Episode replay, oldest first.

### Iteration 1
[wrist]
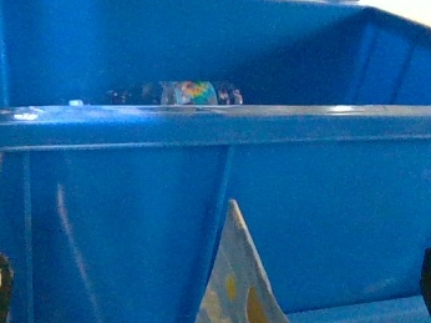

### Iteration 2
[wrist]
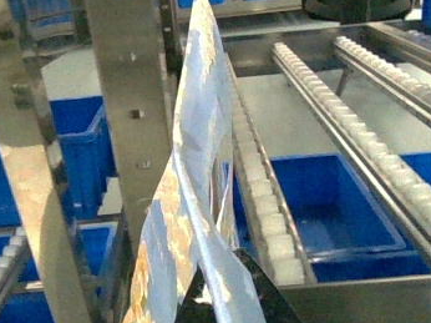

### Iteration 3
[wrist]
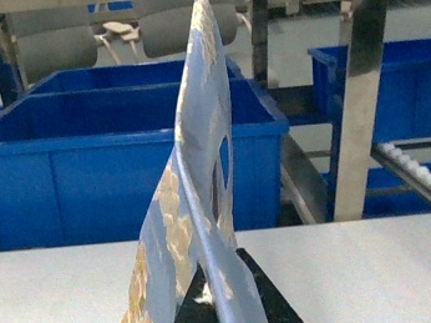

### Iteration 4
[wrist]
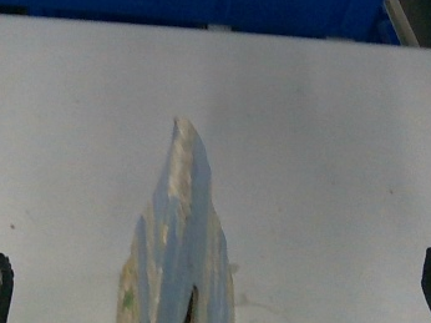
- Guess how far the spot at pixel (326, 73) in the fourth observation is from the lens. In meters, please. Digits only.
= 0.350
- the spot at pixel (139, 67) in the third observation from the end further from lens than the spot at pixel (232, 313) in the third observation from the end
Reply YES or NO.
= YES
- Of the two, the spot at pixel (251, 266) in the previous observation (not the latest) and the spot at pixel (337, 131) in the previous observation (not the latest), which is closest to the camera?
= spot at pixel (251, 266) in the previous observation (not the latest)
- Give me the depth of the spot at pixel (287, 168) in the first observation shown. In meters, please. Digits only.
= 0.276
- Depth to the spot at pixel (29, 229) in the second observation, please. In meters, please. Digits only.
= 0.418
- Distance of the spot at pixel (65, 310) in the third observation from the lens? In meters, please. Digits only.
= 0.564
